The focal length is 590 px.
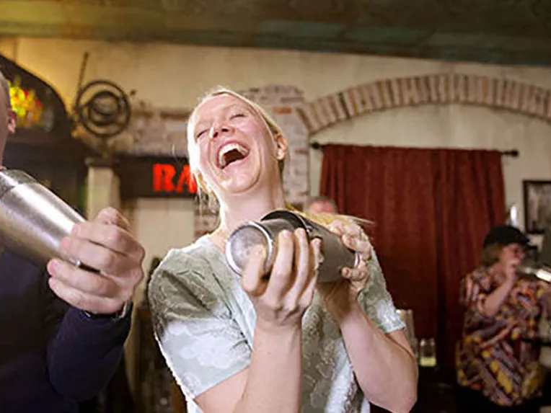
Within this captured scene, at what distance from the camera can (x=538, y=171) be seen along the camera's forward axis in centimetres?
402

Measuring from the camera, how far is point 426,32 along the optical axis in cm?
346

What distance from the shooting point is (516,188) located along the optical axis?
4008 millimetres

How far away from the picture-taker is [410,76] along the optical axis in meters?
3.89

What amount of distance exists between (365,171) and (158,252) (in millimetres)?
1383

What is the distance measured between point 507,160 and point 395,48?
1.09 m

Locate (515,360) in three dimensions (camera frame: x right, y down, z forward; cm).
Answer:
(99, 63, 244)

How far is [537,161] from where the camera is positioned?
13.2ft

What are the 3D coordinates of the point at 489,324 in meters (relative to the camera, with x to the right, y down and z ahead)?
(0.90, 0.50, 2.49)

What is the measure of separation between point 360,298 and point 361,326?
146 mm

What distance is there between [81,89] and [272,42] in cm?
117

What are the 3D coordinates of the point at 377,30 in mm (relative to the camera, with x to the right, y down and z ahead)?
(596, -1029, 3455)

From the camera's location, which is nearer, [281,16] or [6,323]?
[6,323]

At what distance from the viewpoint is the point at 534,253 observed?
11.8ft

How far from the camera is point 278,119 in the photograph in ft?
12.1

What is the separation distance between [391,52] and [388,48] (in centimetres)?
8

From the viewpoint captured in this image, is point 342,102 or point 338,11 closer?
point 338,11

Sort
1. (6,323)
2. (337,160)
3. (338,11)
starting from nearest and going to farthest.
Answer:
(6,323) → (338,11) → (337,160)

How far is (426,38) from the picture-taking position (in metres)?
3.57

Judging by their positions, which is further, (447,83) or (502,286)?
(447,83)

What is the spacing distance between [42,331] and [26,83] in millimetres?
2321

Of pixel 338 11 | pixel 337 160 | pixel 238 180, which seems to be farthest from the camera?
pixel 337 160

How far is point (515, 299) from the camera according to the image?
2467 millimetres
